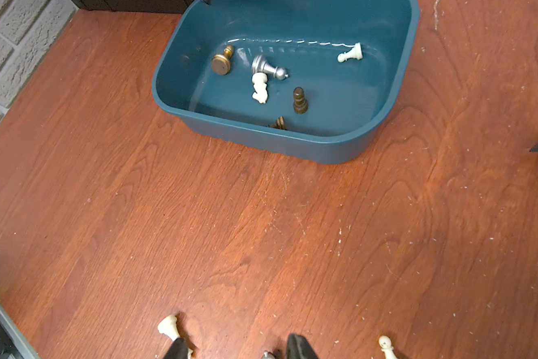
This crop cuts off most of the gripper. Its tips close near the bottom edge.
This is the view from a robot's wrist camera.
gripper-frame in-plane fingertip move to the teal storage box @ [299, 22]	Right 6.2 centimetres, up 11.7 centimetres.
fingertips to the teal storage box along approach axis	30.4 centimetres.
